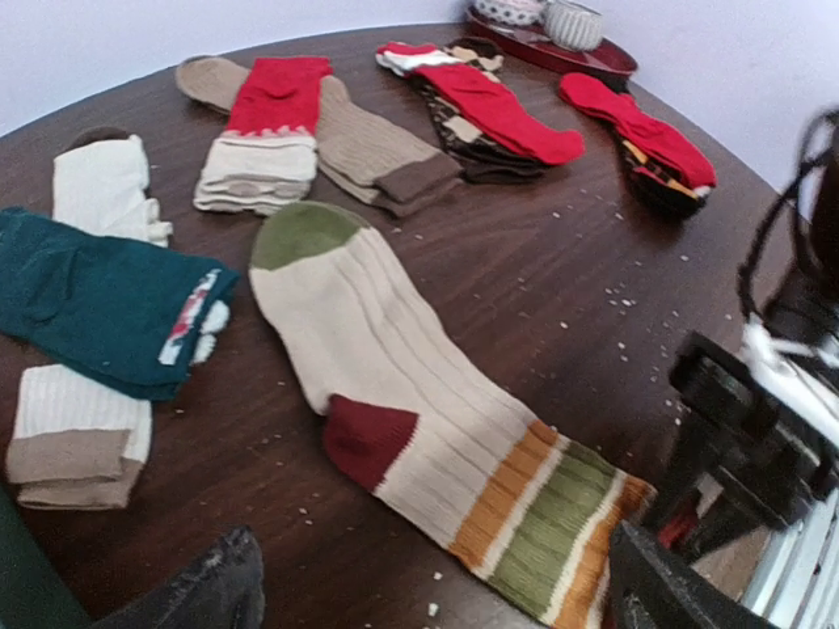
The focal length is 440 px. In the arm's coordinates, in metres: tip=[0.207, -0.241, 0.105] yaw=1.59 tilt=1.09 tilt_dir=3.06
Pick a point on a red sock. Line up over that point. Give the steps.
Red sock: pixel (269, 125)
Going straight down, the gripper lands at: (397, 581)
Gap right in the image ~ -0.122 m
Gap up in the image ~ 0.302 m
Image right, in the arm's axes = (cos(yaw), sin(yaw)) = (cos(1.59), sin(1.59)) = (-0.019, 1.000)
Image up, in the arm's axes = (-sin(yaw), cos(yaw)) = (-1.000, -0.019)
Move = gap right * image right + gap up * image up = -0.122 * (-0.019, 1.000) + 0.302 * (-1.000, -0.019) = (-0.300, -0.128) m
New position = tip + move = (0.207, -0.241) + (-0.300, -0.128) = (-0.093, -0.369) m
Length of the move = sqrt((-0.300)**2 + (-0.128)**2) = 0.326 m
Lined up before the move (within 0.02 m)? 0.326 >= 0.02, so no
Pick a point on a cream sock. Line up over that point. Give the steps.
Cream sock: pixel (71, 439)
Going straight down, the gripper lands at: (397, 581)
Gap right in the image ~ -0.164 m
Gap up in the image ~ 0.038 m
Image right, in the arm's axes = (cos(yaw), sin(yaw)) = (cos(1.59), sin(1.59)) = (-0.019, 1.000)
Image up, in the arm's axes = (-sin(yaw), cos(yaw)) = (-1.000, -0.019)
Move = gap right * image right + gap up * image up = -0.164 * (-0.019, 1.000) + 0.038 * (-1.000, -0.019) = (-0.035, -0.165) m
New position = tip + move = (0.207, -0.241) + (-0.035, -0.165) = (0.172, -0.406) m
Length of the move = sqrt((-0.035)**2 + (-0.165)**2) = 0.169 m
Lined up before the move (within 0.02 m)? 0.169 >= 0.02, so no
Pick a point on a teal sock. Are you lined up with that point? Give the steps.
Teal sock: pixel (91, 296)
Going straight down, the gripper lands at: (397, 581)
Gap right in the image ~ -0.184 m
Gap up in the image ~ 0.118 m
Image right, in the arm's axes = (cos(yaw), sin(yaw)) = (cos(1.59), sin(1.59)) = (-0.019, 1.000)
Image up, in the arm's axes = (-sin(yaw), cos(yaw)) = (-1.000, -0.019)
Move = gap right * image right + gap up * image up = -0.184 * (-0.019, 1.000) + 0.118 * (-1.000, -0.019) = (-0.115, -0.186) m
New position = tip + move = (0.207, -0.241) + (-0.115, -0.186) = (0.092, -0.427) m
Length of the move = sqrt((-0.115)**2 + (-0.186)**2) = 0.219 m
Lined up (within 0.02 m)? 0.219 >= 0.02, so no
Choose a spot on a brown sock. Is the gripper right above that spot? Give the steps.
Brown sock: pixel (362, 152)
Going straight down, the gripper lands at: (397, 581)
Gap right in the image ~ -0.044 m
Gap up in the image ~ 0.285 m
Image right, in the arm's axes = (cos(yaw), sin(yaw)) = (cos(1.59), sin(1.59)) = (-0.019, 1.000)
Image up, in the arm's axes = (-sin(yaw), cos(yaw)) = (-1.000, -0.019)
Move = gap right * image right + gap up * image up = -0.044 * (-0.019, 1.000) + 0.285 * (-1.000, -0.019) = (-0.284, -0.049) m
New position = tip + move = (0.207, -0.241) + (-0.284, -0.049) = (-0.077, -0.290) m
Length of the move = sqrt((-0.284)**2 + (-0.049)**2) = 0.288 m
Lined up (within 0.02 m)? 0.288 >= 0.02, so no
